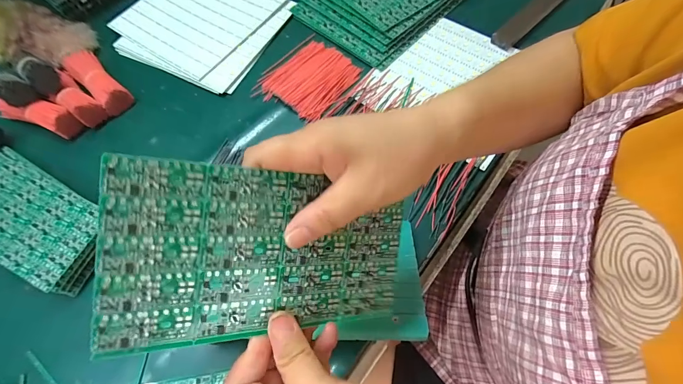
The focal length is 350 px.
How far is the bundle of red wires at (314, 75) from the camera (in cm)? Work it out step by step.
Opposite edges: (321, 41), (264, 100)
True size ≈ 11.9 cm
Size in pixels = √((321 − 264)² + (100 − 41)²) = 82 px
Depth = focal length × true size / size in pixels = 350 × 11.9 / 82 = 50.8 cm
